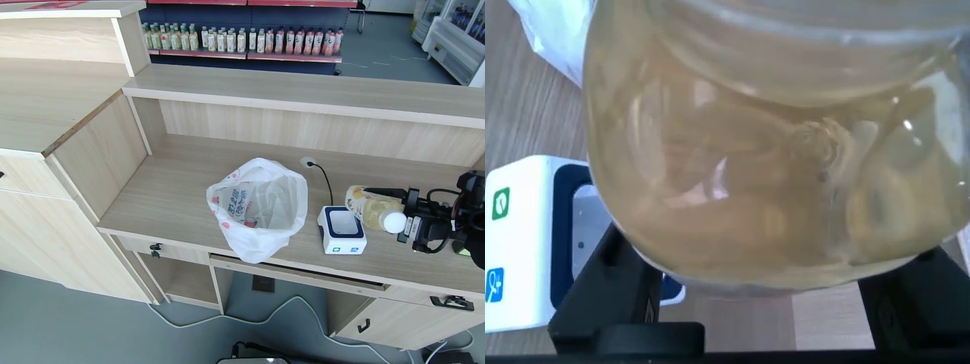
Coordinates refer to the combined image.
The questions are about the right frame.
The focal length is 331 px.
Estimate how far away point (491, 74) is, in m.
0.23
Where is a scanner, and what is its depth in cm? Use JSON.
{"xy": [526, 248], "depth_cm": 17.6}
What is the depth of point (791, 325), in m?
0.45
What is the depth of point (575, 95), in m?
0.28
